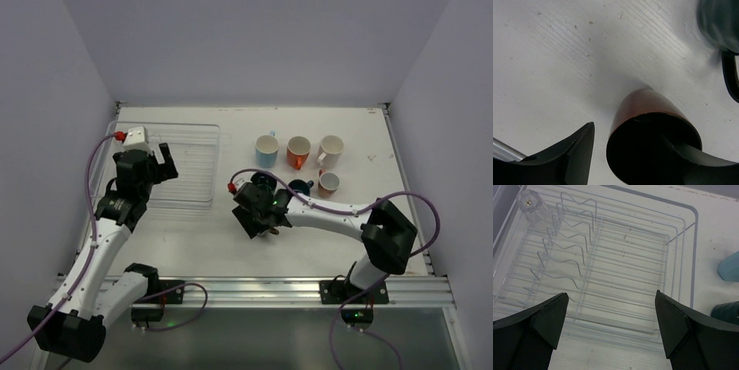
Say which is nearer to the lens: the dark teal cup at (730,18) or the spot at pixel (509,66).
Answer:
the dark teal cup at (730,18)
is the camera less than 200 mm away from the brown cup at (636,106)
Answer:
yes
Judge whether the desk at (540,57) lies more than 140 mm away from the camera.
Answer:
yes
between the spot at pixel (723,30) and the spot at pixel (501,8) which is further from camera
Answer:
the spot at pixel (501,8)
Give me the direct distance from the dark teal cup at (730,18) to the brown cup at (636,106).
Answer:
84 mm
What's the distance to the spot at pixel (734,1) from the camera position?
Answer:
103 mm
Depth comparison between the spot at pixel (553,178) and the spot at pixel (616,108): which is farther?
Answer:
the spot at pixel (616,108)
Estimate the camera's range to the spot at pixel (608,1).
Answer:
163 mm
